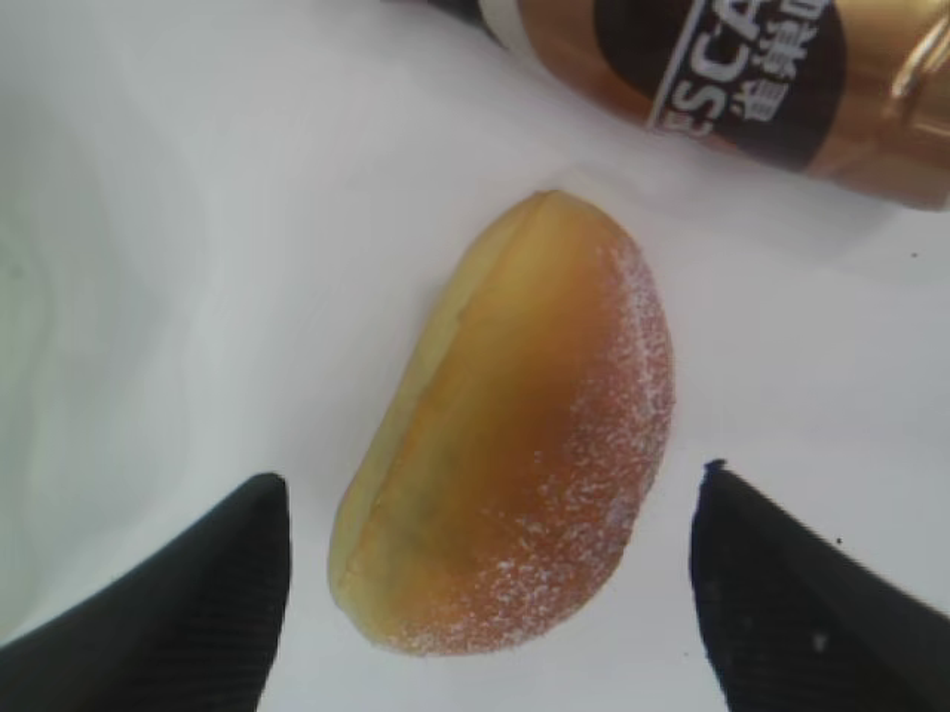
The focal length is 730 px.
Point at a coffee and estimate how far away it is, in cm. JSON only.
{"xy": [742, 76], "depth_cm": 13.0}
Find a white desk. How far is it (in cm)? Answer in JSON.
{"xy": [195, 223], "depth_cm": 20.5}
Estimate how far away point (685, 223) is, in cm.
18.6
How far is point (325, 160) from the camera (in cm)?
19.6
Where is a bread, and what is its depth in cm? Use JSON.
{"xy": [512, 447], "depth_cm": 14.0}
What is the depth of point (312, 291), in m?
0.204
